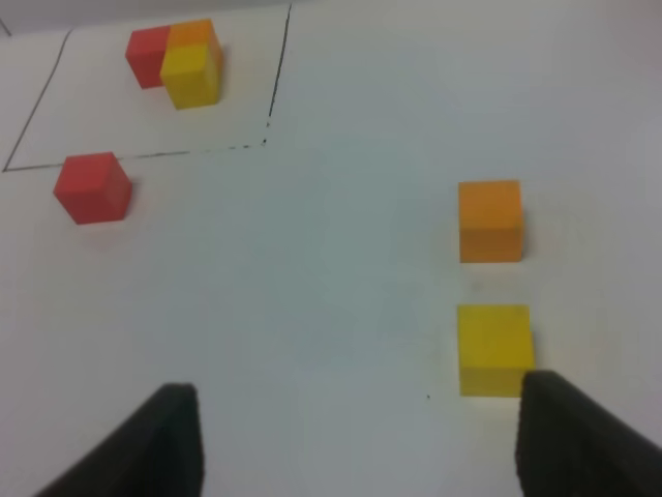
end effector to the yellow block seen at (494, 348) axial	20.2 cm
fingertips → the orange block seen at (490, 221)	30.8 cm
lateral gap to the yellow block seen at (494, 348)	9.4 cm to the right
